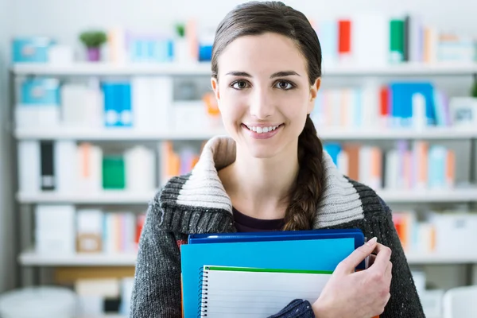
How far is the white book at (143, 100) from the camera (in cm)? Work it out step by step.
Opposite edges: (141, 76), (145, 129)
Real size: about 33.5 cm
Size in pixels = sqrt((145 - 141)^2 + (129 - 76)^2) = 53 px
Focal length: about 520 px
Depth = focal length * real size / size in pixels = 520 * 33.5 / 53 = 328.7 cm
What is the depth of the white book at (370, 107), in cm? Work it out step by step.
Opposite edges: (370, 81), (370, 127)
Real size: about 29.2 cm
Size in pixels = 127 - 81 = 46 px
Depth = focal length * real size / size in pixels = 520 * 29.2 / 46 = 330.1 cm
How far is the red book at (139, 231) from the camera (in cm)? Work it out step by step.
Opposite edges: (141, 214), (136, 244)
Real size: about 19.7 cm
Size in pixels = sqrt((141 - 136)^2 + (244 - 214)^2) = 30 px
Depth = focal length * real size / size in pixels = 520 * 19.7 / 30 = 341.5 cm
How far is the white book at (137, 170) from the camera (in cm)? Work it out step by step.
Opposite edges: (139, 145), (139, 190)
Real size: about 29.1 cm
Size in pixels = 190 - 145 = 45 px
Depth = focal length * real size / size in pixels = 520 * 29.1 / 45 = 336.3 cm
